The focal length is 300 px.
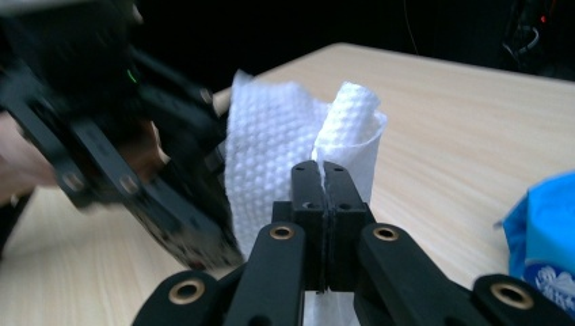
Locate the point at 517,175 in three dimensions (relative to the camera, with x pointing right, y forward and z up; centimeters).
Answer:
(19.6, 24.9, -1.1)

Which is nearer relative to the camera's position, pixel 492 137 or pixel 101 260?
pixel 101 260

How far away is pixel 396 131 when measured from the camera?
1.094 feet

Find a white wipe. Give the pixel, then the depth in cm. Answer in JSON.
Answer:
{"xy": [285, 148], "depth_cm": 11.7}

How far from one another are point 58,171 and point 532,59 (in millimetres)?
1950

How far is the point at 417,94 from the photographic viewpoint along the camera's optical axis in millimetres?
393

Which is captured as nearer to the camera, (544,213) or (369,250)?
(369,250)

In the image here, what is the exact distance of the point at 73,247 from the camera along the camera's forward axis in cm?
27.8

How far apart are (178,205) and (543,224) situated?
18.2 cm

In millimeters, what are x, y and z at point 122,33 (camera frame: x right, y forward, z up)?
(-85, 152, 67)

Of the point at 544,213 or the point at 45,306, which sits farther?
the point at 45,306

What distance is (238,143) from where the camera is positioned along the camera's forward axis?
0.116 meters

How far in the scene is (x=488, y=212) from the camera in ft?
0.739

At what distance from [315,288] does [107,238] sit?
27.2 cm

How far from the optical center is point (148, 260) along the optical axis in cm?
25.0

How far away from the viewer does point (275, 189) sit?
4.43 inches

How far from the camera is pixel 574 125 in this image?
28.7cm

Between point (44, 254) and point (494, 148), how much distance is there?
44.1 cm
